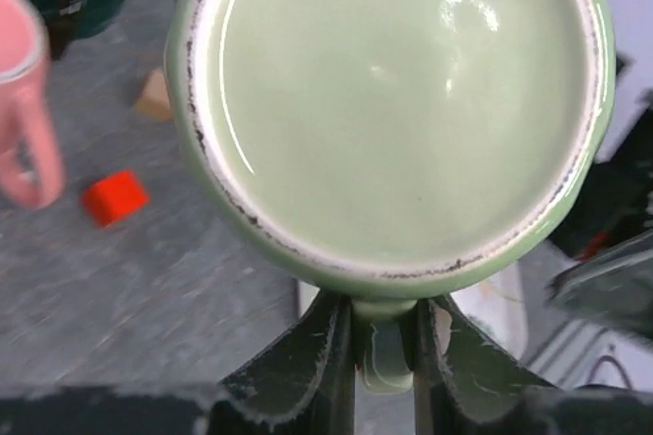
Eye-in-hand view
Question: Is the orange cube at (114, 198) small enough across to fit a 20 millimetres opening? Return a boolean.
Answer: false

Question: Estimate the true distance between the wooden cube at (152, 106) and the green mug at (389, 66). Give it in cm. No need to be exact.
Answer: Somewhere around 36 centimetres.

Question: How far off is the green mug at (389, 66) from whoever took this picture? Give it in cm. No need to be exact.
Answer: 9 centimetres from the camera.

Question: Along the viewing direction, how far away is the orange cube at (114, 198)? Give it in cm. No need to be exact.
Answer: Maybe 35 centimetres.

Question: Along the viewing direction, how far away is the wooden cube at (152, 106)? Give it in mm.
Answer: Maybe 403 millimetres.

